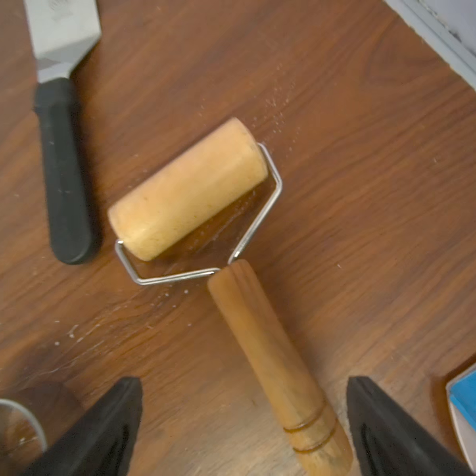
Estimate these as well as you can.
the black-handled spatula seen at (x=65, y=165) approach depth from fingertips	13.9 centimeters
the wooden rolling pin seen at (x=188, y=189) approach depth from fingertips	9.3 centimeters
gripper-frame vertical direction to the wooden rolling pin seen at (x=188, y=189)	up
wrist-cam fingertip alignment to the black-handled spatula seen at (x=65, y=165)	left by 12.3 centimeters; up by 4.4 centimeters
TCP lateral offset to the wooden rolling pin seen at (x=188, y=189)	left by 2.4 centimeters
